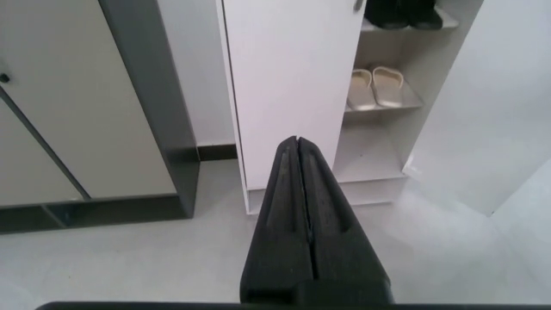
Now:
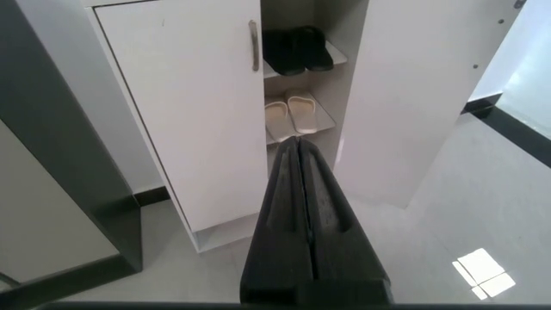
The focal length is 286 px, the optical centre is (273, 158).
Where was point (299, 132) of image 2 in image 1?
[380, 104]
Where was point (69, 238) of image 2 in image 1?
[137, 164]
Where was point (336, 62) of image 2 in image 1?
[445, 24]
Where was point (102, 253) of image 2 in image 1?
[163, 190]
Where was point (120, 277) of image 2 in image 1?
[172, 220]
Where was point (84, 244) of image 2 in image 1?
[149, 173]
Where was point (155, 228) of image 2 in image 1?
[211, 183]
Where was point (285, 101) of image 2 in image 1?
[370, 70]
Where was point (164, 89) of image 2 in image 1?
[260, 15]
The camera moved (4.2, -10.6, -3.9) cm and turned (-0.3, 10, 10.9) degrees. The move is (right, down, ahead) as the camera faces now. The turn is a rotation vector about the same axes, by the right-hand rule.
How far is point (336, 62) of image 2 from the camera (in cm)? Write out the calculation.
Match in image 1: (445, 24)
Lens distortion: small
Without the rotation = (445, 24) rotated by (0.3, -10, -10.9) degrees = (358, 9)
Shift in y = 9 − 62 = -53 px
Pixels from centre = 9 − 158 = -149 px
Depth = (focal length × move down − pixels from centre × move ahead) / shift = (286 × (-10.6) − (-149) × (-3.9)) / (-53) = (-3031.6 − 581.1) / (-53) = -3612.7 / (-53) = 68.2 cm
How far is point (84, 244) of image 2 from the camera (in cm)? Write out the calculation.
Match in image 1: (149, 173)
Lens distortion: small
Without the rotation = (149, 173) rotated by (0.3, -10, -10.9) degrees = (90, 203)
Shift in y = 203 − 244 = -41 px
Pixels from centre = 203 − 158 = 45 px
Depth = (focal length × move down − pixels from centre × move ahead) / shift = (286 × (-10.6) − 45 × (-3.9)) / (-41) = (-3031.6 − (-175.5)) / (-41) = -2856.1 / (-41) = 69.7 cm
